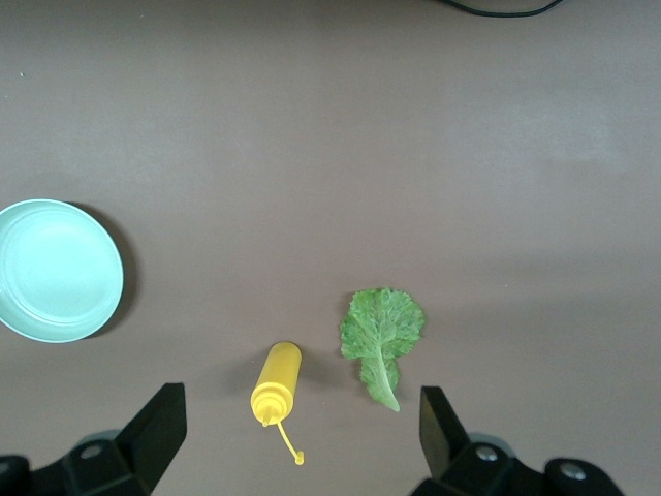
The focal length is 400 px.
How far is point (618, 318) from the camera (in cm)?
57.0
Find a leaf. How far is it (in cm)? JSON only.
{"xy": [382, 324], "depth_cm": 55.2}
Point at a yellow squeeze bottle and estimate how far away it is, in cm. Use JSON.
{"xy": [272, 400], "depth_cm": 42.9}
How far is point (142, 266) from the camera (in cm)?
56.2
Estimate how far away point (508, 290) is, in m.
0.564
